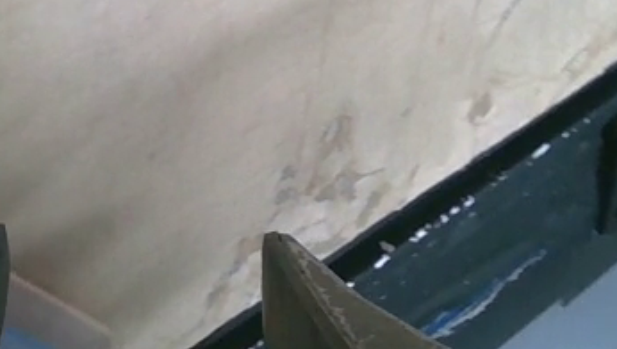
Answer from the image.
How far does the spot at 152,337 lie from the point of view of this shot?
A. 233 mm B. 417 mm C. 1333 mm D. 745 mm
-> A
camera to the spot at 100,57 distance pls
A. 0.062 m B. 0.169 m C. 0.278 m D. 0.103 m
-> B
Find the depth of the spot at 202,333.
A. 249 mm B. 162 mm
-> A
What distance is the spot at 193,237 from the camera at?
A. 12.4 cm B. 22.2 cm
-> B
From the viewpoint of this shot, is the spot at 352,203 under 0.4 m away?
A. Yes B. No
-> A
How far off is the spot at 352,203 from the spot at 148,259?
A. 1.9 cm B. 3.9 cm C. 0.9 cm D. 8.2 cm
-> D
